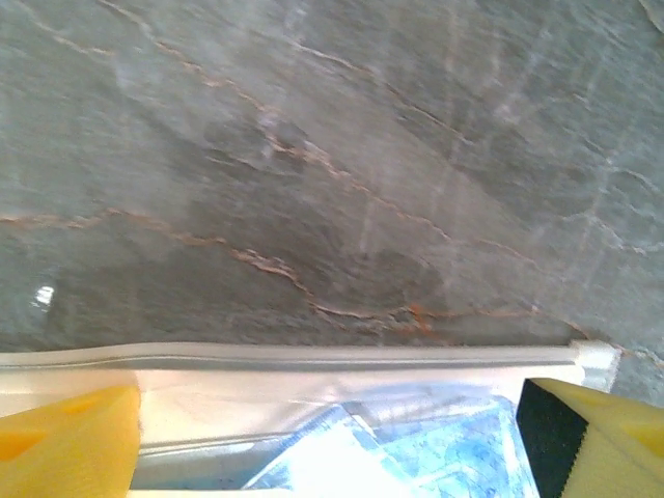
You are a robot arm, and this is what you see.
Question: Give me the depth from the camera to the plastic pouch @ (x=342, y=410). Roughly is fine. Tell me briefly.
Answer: 11 cm, roughly.

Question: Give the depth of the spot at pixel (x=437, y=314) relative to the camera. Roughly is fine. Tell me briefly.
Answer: 11 cm from the camera.

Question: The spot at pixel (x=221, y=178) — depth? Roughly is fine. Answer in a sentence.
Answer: The spot at pixel (x=221, y=178) sits about 9 cm away.

